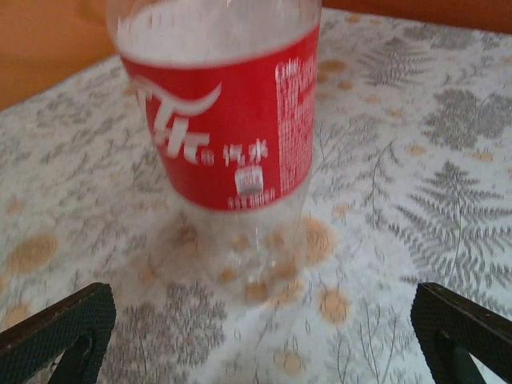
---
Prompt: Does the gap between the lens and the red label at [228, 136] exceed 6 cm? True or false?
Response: True.

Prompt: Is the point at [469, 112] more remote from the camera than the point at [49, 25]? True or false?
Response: False.

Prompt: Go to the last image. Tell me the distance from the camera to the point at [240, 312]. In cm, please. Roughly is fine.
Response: 21 cm.

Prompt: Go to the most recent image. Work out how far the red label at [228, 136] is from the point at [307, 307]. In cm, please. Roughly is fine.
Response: 15 cm.

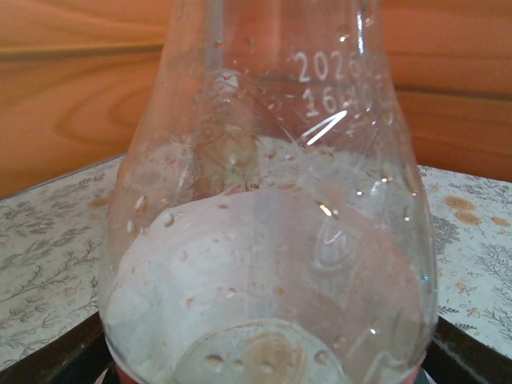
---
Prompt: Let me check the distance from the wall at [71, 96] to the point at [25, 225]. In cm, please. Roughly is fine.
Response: 25 cm.

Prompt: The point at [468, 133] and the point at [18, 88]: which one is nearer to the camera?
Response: The point at [18, 88].

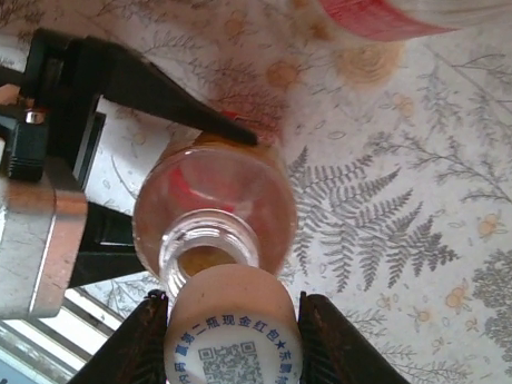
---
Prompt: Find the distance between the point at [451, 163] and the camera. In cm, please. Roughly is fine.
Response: 31 cm.

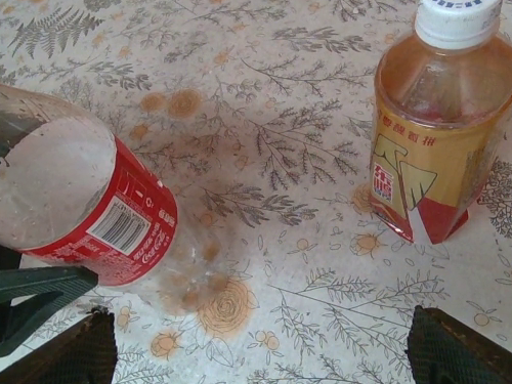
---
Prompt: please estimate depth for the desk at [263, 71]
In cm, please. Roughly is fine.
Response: 41 cm.

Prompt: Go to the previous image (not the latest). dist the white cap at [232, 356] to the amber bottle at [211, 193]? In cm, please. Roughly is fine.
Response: 7 cm.

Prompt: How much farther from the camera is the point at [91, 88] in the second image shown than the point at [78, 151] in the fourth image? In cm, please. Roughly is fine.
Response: 38 cm.

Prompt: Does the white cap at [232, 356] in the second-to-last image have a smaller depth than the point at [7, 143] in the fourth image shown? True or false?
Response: True.

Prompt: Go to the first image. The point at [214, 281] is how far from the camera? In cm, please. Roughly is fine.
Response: 22 cm.

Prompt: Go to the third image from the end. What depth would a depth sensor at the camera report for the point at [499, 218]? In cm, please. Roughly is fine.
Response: 40 cm.

